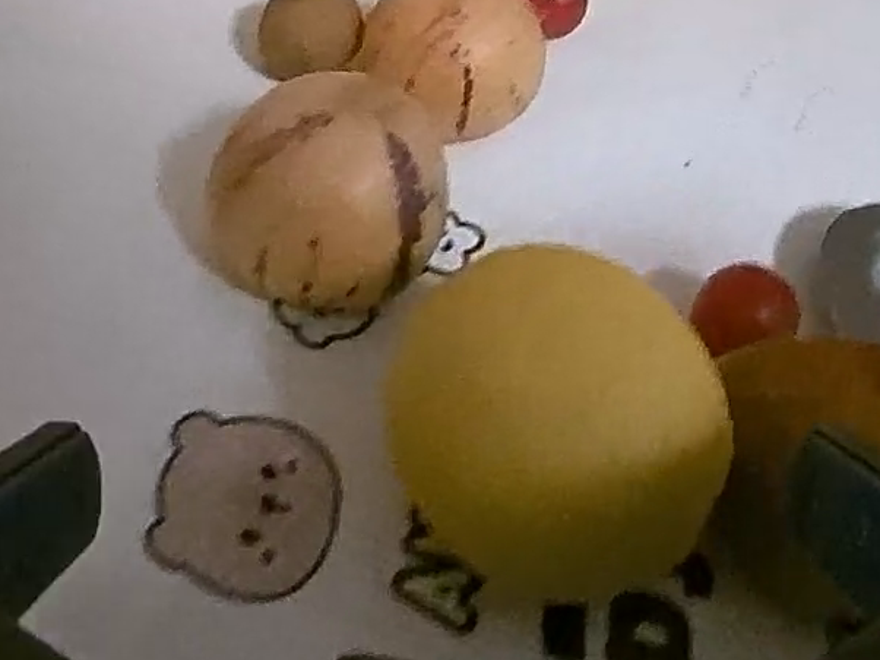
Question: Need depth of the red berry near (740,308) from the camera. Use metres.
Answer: about 0.227 metres

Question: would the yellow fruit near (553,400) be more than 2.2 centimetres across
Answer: yes

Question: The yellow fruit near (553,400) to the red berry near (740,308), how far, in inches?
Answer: about 3.4 inches

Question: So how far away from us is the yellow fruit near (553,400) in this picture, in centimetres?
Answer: about 15.5 centimetres

